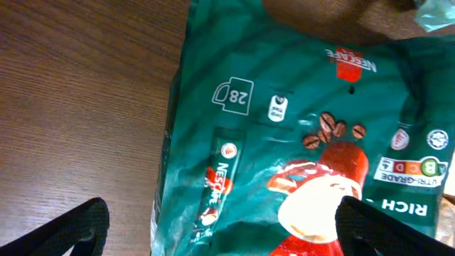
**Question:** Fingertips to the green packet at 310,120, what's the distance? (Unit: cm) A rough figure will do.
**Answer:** roughly 7 cm

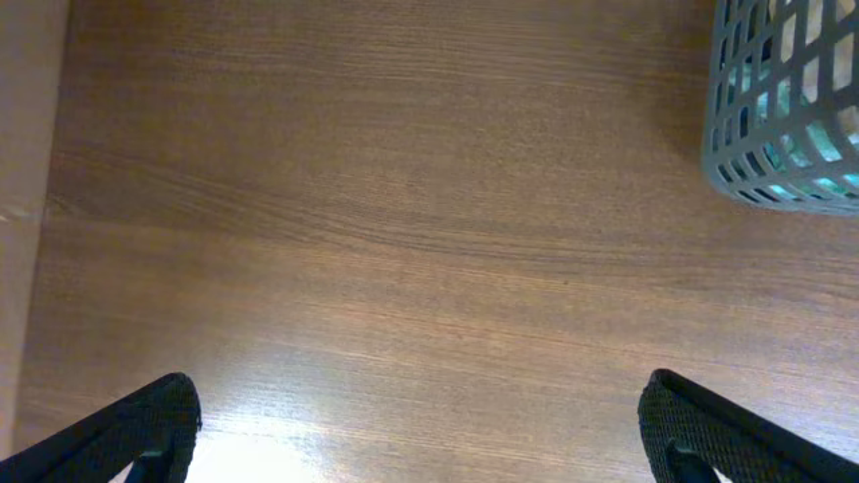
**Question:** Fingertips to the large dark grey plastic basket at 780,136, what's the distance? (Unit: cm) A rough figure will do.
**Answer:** roughly 27 cm

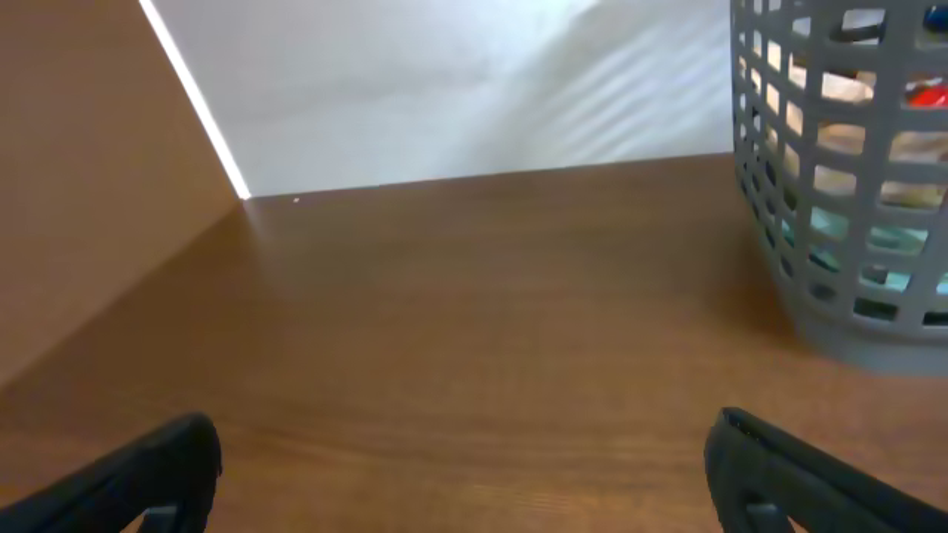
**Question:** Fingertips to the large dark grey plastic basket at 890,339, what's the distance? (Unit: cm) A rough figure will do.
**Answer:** roughly 28 cm

